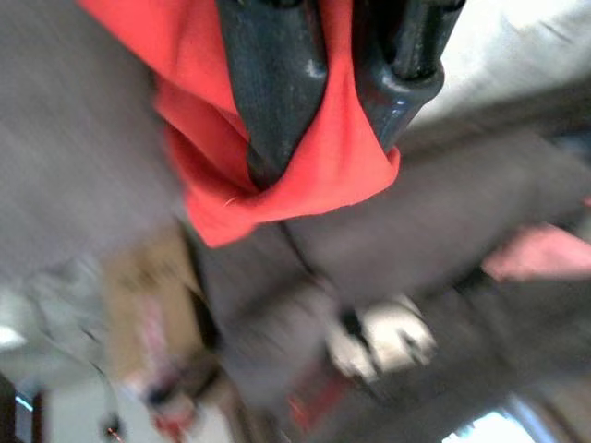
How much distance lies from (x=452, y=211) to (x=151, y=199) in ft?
2.703

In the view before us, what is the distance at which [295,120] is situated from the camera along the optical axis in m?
0.061

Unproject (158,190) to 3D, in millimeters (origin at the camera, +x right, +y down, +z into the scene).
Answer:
(-117, -24, 303)

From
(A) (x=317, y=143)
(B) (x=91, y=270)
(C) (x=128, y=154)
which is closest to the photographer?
(A) (x=317, y=143)

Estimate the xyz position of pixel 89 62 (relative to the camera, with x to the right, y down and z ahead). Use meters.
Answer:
(-0.127, -0.095, 0.218)

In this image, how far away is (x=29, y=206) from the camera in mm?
241

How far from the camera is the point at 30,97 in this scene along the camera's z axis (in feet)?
0.679

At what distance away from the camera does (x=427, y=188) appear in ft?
3.082

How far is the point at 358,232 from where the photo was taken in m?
0.878

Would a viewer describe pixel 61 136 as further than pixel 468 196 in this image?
No

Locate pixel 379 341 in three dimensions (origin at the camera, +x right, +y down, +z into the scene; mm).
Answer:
(232, 352, 1055)

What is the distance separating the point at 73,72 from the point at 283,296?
0.652 m

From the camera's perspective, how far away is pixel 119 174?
264 mm

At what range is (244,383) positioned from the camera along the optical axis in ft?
2.809

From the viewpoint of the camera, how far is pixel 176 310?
3.064 ft

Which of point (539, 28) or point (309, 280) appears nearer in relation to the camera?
point (309, 280)

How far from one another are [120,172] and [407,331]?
1001mm

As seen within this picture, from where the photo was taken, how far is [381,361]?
41.20 inches

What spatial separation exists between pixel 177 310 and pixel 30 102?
0.801m

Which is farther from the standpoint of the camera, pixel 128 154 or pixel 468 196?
pixel 468 196

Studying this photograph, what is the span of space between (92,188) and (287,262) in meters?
0.627

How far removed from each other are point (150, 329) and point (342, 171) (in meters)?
0.967

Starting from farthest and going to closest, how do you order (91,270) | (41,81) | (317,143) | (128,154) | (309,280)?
1. (91,270)
2. (309,280)
3. (128,154)
4. (41,81)
5. (317,143)
